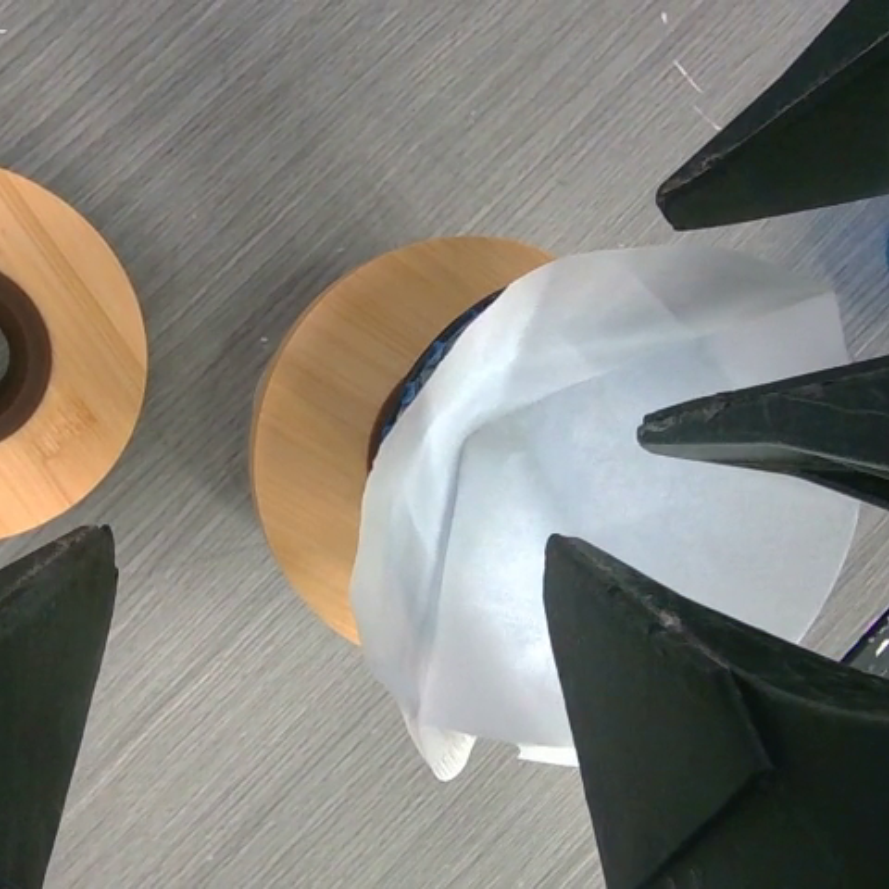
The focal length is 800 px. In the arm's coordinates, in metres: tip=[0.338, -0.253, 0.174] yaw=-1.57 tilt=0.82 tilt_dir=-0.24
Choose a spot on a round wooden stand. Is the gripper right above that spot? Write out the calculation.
Round wooden stand: at (354, 343)
Spot straight below the gripper: (273, 500)
Gap right in the picture ≈ 0.021 m
Gap up in the picture ≈ 0.040 m
Picture right, in the arm's axes = (cos(yaw), sin(yaw)) = (cos(-1.57), sin(-1.57)) = (0.001, -1.000)
Picture up, in the arm's axes = (-sin(yaw), cos(yaw)) = (1.000, 0.001)
Move = gap right × picture right + gap up × picture up = 0.021 × (0.001, -1.000) + 0.040 × (1.000, 0.001) = (0.040, -0.021) m
New position = tip + move = (0.338, -0.253) + (0.040, -0.021) = (0.378, -0.274) m
Distance to move = √(0.040² + (-0.021)²) = 0.045 m
Lined up (within 0.02 m)? 0.045 ≥ 0.02, so no
